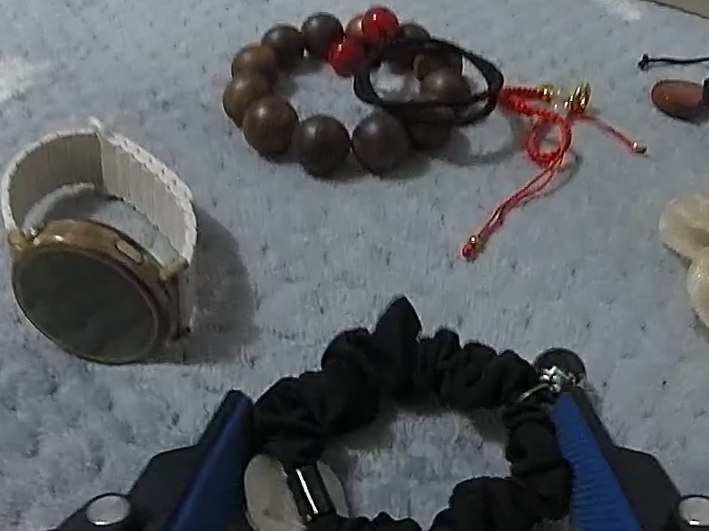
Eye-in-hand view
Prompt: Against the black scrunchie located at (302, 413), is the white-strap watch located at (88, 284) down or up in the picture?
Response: up

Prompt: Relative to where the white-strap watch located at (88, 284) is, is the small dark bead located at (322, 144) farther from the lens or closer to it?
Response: farther

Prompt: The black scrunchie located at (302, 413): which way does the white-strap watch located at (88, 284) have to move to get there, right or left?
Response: right

